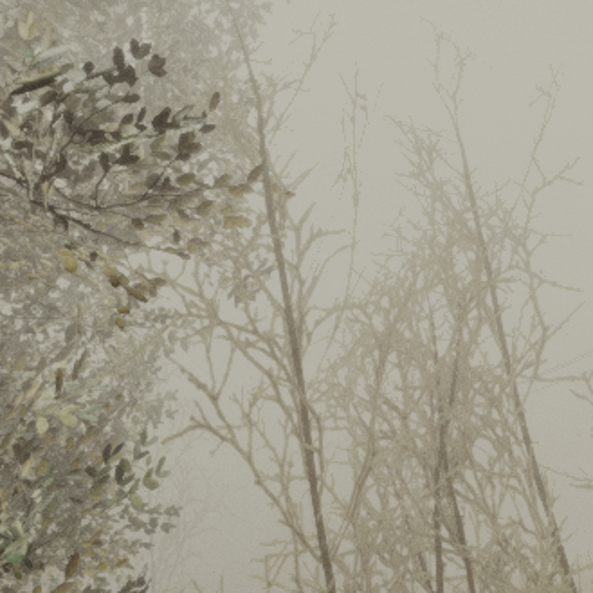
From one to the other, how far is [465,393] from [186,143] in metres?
4.88

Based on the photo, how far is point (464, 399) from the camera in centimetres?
767

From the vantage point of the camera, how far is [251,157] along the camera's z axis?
22.2ft

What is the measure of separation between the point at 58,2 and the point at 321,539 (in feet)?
21.9

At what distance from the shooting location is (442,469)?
25.4 ft

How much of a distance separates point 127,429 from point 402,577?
6.42 meters

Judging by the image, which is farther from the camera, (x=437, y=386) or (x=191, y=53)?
(x=191, y=53)

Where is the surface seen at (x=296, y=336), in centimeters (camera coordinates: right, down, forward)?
(4, 43, 671)

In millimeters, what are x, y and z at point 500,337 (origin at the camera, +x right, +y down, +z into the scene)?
(2855, 558, 7768)

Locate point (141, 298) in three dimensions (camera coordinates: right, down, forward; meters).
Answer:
(-0.76, 0.00, 3.00)

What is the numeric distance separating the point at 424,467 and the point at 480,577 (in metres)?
1.83

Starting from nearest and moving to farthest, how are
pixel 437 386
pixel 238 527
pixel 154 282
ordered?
1. pixel 154 282
2. pixel 437 386
3. pixel 238 527

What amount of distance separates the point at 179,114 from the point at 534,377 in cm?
618

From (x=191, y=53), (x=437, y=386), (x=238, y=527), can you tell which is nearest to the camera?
(x=437, y=386)

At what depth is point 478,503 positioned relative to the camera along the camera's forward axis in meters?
7.24

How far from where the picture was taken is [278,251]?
6.21m

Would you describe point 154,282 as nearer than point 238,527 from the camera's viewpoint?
Yes

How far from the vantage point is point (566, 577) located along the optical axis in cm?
648

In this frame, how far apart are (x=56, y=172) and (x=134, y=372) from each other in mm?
9700

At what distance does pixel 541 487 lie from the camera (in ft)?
23.4

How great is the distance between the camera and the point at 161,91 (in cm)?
890
